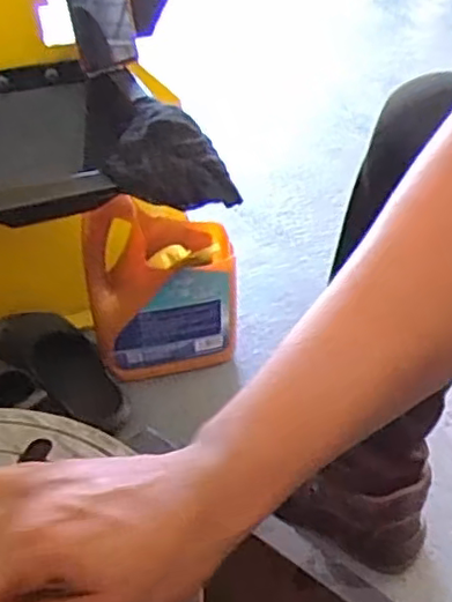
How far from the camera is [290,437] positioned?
320 millimetres

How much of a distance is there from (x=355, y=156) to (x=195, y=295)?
749 millimetres

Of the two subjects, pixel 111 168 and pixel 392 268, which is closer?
pixel 392 268

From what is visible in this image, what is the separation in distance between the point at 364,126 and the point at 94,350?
934mm

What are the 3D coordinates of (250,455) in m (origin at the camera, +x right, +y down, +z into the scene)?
(0.011, 0.071, 0.315)

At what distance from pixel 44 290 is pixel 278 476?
82.4cm

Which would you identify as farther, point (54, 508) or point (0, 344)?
point (0, 344)

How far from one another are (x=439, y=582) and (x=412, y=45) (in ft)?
5.780

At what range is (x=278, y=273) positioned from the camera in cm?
124.5

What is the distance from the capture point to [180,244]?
0.985 meters

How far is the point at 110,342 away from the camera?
3.309ft

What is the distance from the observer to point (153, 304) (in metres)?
0.968

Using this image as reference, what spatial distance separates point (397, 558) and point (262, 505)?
20.89 inches

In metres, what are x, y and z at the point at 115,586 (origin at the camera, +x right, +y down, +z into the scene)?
(-0.047, 0.119, 0.288)

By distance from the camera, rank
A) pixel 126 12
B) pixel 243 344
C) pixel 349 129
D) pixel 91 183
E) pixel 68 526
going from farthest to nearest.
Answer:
pixel 349 129
pixel 243 344
pixel 126 12
pixel 91 183
pixel 68 526

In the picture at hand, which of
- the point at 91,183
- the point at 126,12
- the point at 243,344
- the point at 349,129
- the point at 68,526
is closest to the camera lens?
the point at 68,526

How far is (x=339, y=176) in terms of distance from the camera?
1507 millimetres

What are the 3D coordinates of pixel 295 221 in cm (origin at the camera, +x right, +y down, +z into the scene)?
(13.5, -15.1, 136.0)

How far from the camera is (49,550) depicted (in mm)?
289

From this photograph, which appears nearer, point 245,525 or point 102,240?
point 245,525

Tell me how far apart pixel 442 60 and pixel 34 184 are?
1.667 metres

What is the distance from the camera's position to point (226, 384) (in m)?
1.043

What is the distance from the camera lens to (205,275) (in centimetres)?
95.3
